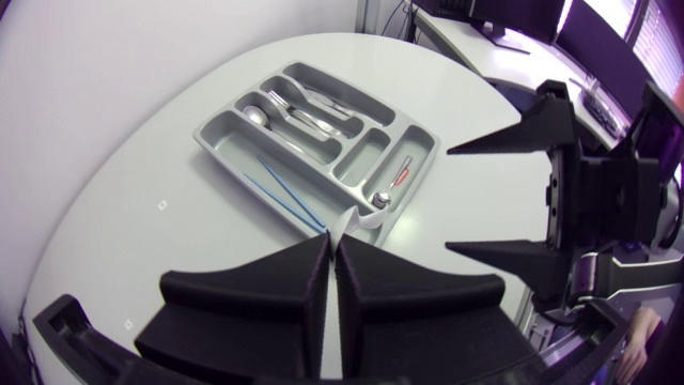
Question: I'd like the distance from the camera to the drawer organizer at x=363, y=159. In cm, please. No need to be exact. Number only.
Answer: 41

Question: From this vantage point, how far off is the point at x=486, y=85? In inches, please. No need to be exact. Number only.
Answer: 23

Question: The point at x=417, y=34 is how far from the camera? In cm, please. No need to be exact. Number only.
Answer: 121

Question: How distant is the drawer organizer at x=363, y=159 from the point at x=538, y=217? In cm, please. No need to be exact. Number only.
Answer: 39

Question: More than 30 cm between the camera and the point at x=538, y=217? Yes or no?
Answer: Yes

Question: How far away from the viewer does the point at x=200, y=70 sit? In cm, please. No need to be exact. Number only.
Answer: 55

